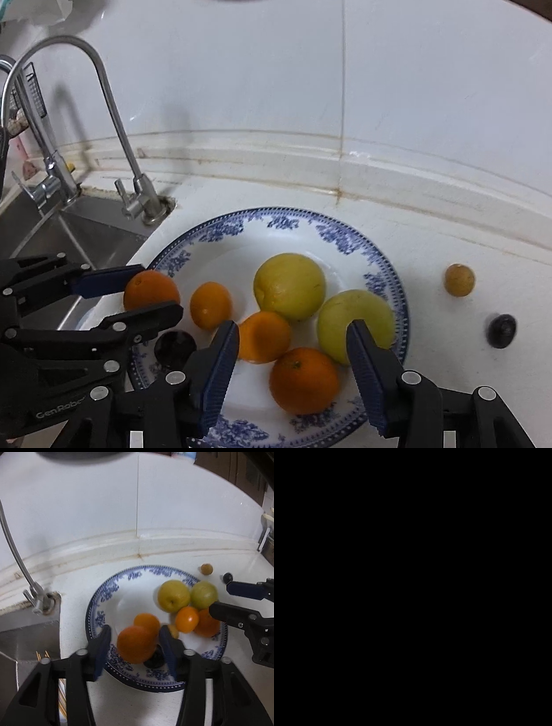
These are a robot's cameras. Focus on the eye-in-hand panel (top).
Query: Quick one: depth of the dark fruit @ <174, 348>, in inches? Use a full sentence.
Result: Along the camera's viewing axis, the dark fruit @ <174, 348> is 6.2 in out.
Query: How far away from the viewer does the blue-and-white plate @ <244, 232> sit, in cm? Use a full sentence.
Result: Measured from the camera, the blue-and-white plate @ <244, 232> is 25.4 cm away.
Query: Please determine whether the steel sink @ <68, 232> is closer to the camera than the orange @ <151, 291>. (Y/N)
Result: N
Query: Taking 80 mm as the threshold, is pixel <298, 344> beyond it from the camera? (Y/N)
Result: Y
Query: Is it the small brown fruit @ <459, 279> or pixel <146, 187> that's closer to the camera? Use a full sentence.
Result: Comparing how far the small brown fruit @ <459, 279> and pixel <146, 187> are from the camera, the nearer is the small brown fruit @ <459, 279>.
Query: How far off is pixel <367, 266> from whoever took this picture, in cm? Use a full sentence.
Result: Looking through the camera, pixel <367, 266> is about 20.7 cm away.
